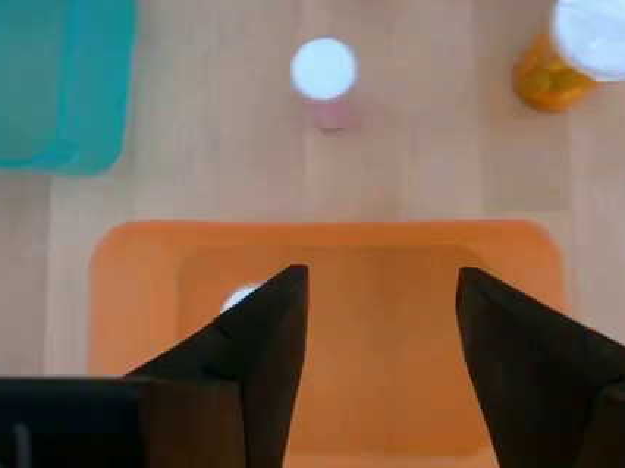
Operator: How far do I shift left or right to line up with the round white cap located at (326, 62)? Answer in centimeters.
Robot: 1.7 centimeters left, approximately.
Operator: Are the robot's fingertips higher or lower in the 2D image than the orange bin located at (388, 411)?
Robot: In the 2D image, the robot's fingertips appear higher than the orange bin located at (388, 411).
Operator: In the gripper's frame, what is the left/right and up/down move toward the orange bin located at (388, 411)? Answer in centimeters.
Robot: It's 1.4 centimeters right and 12.7 centimeters down in the gripper's frame.
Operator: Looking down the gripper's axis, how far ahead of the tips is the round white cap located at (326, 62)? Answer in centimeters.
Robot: 11.2 centimeters ahead.
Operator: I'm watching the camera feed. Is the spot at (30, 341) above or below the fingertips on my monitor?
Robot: The spot at (30, 341) appears below the fingertips in the image.
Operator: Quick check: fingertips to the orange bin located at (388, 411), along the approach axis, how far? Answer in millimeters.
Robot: 99 millimeters from the fingertips.
